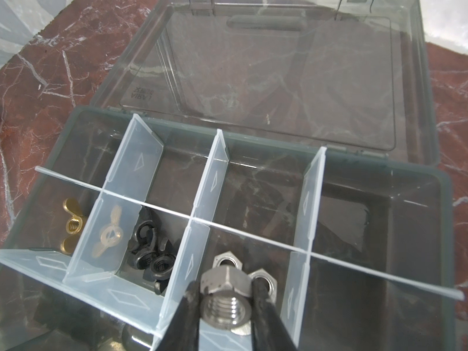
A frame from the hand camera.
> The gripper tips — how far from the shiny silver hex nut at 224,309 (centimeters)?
1.1
